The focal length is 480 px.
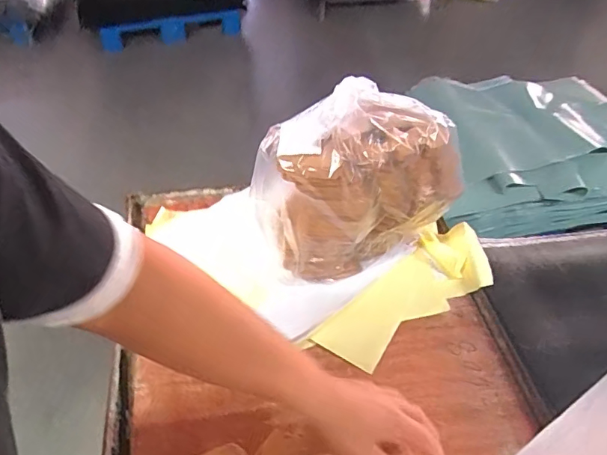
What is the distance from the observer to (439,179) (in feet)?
2.058

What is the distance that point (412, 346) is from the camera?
2.063 feet

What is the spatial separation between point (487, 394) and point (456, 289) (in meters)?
0.150

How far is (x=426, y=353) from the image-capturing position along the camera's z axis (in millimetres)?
624

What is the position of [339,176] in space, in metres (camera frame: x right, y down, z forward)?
(0.040, -0.057, 0.534)

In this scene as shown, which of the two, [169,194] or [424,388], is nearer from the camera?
[424,388]

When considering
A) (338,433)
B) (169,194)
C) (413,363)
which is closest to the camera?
(338,433)

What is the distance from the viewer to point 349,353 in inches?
24.37

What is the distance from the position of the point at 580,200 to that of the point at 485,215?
0.951 ft

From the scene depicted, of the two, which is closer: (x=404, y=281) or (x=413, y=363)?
(x=413, y=363)

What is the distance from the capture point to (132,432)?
553mm

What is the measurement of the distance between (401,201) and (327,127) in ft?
0.488

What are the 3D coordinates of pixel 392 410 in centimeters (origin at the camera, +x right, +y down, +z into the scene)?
(7.7, 15.9, 42.0)

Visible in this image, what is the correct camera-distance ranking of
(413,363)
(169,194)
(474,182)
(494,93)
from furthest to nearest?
(494,93)
(474,182)
(169,194)
(413,363)

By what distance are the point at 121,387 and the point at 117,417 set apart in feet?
0.122

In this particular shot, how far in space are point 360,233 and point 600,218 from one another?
4.065ft

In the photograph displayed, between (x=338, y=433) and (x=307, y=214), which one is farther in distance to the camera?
(x=307, y=214)

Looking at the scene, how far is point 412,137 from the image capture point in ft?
1.834

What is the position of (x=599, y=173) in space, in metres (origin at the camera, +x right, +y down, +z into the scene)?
(0.907, -0.164, 1.510)

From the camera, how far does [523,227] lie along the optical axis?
57.88 inches

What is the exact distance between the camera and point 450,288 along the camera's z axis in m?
0.686

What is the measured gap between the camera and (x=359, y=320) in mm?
648

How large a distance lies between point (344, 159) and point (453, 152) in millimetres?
141
